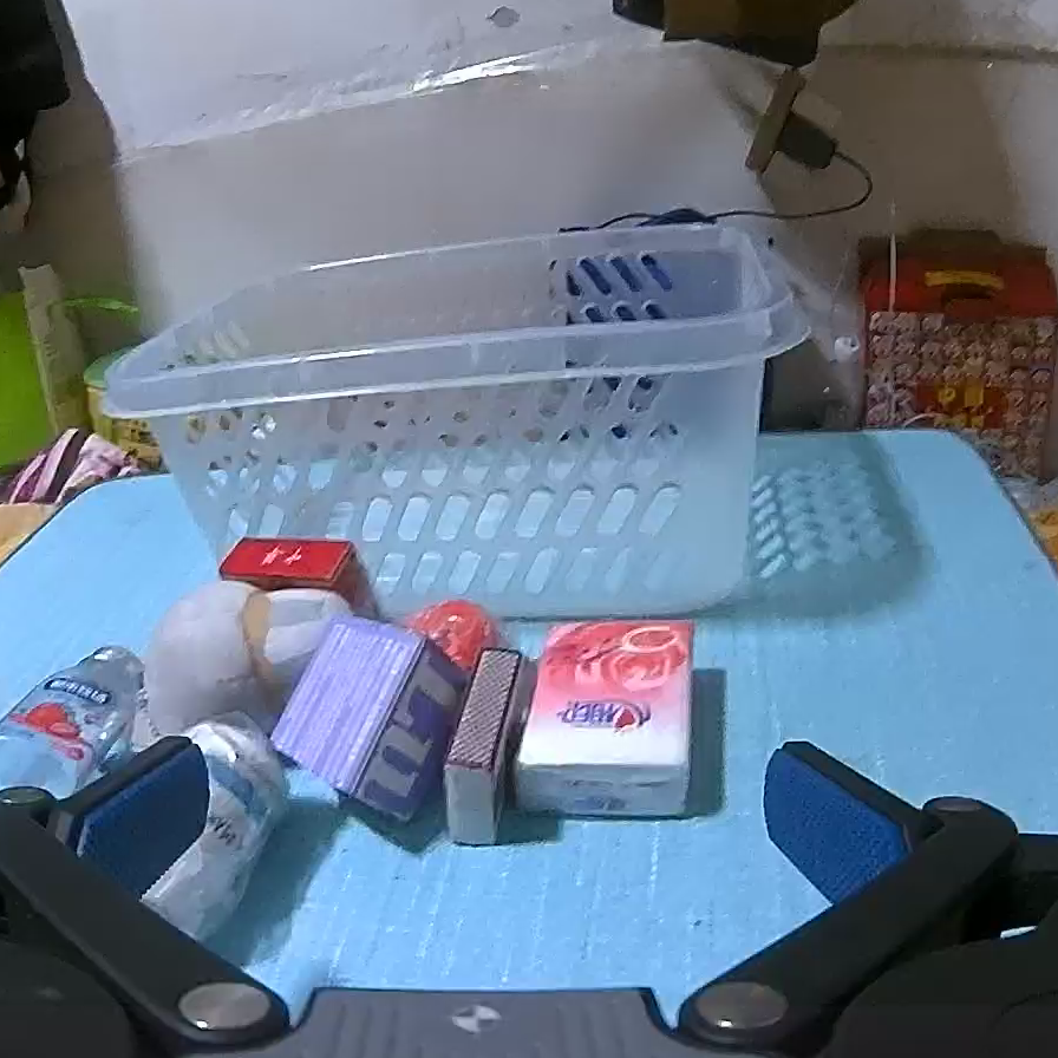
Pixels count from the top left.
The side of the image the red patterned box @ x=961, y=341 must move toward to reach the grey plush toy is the left.
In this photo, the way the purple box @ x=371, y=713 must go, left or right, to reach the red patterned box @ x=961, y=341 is right.
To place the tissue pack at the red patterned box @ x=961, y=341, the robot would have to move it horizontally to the right in the image.
